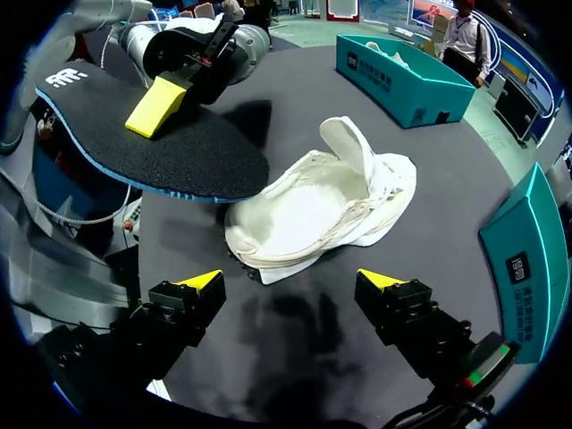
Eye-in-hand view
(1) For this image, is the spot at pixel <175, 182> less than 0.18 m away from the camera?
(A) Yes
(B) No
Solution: A
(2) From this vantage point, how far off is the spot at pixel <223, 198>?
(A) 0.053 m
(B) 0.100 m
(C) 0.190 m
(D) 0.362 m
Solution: B
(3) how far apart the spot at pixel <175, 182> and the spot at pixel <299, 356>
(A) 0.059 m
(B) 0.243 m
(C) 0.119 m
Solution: B
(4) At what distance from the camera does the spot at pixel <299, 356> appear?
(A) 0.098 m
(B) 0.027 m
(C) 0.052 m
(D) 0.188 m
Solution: D
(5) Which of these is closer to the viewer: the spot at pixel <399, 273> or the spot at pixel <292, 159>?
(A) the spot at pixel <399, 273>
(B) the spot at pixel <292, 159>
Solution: A
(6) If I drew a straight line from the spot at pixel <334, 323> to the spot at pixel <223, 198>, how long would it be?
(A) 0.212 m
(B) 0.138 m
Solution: A
